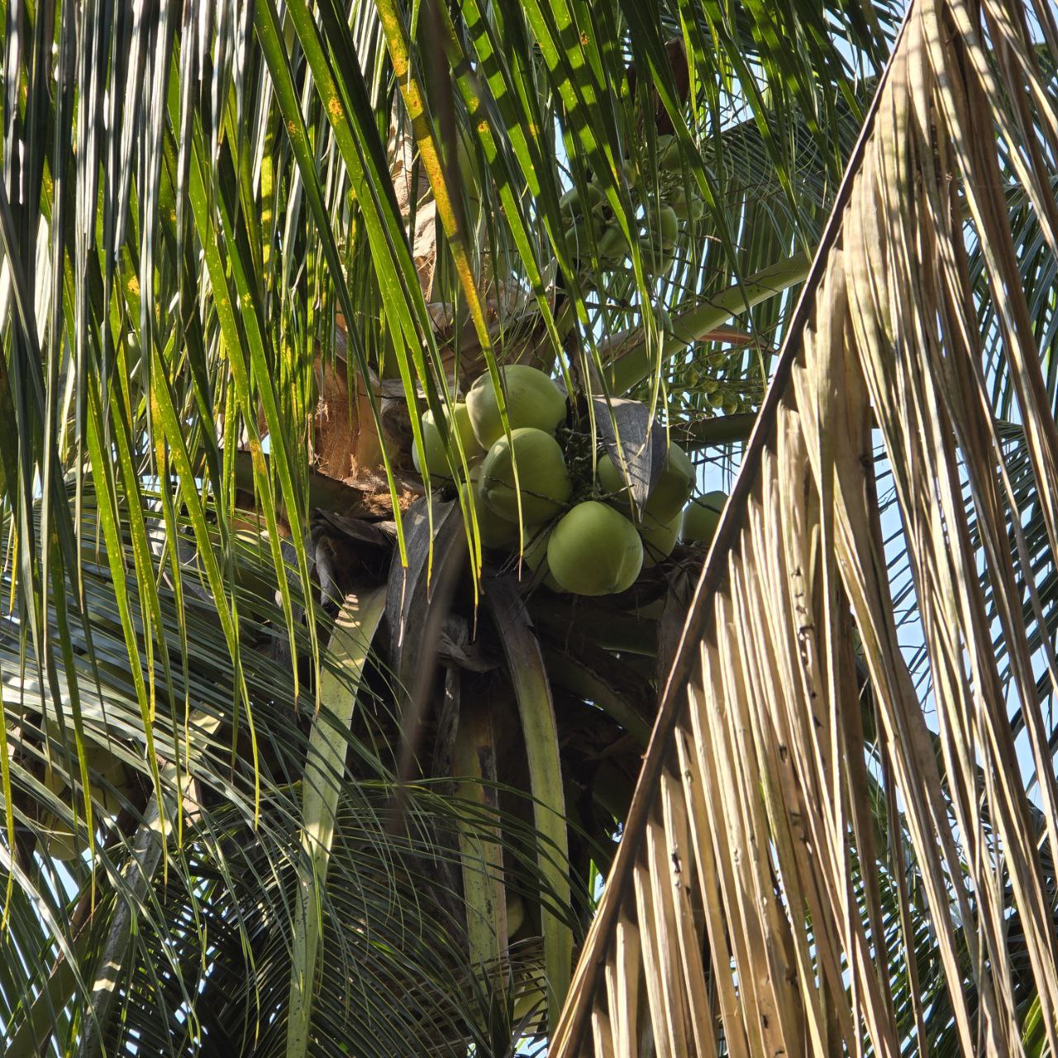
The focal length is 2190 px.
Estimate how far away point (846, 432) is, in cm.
260.9
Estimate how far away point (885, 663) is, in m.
2.51
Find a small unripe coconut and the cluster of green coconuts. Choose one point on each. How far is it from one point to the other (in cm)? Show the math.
Small unripe coconut: at (520, 403), depth ≈ 405.3 cm
Cluster of green coconuts: at (547, 491), depth ≈ 401.9 cm
Gap in the image plane ≈ 17.1 cm
Depth gap = 405.3 - 401.9 = 3.4 cm
Total distance = sqrt(gap in the image plane^2 + depth gap^2) = sqrt(17.1^2 + 3.4^2) = 17.4 cm
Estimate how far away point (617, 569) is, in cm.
399.1
